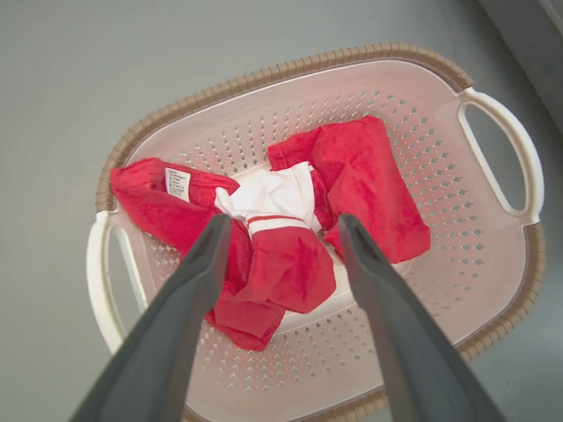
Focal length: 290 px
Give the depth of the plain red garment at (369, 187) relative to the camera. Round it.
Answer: 0.24 m.
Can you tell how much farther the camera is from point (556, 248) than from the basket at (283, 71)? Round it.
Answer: 0.14 m.
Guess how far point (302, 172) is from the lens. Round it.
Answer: 0.27 m.
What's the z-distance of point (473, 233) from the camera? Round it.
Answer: 0.25 m.
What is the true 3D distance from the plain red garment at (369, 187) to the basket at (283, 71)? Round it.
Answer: 0.12 m.
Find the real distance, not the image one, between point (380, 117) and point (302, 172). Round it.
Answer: 0.11 m.
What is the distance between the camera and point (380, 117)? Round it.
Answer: 0.29 m.
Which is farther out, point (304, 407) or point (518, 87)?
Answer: Point (518, 87).
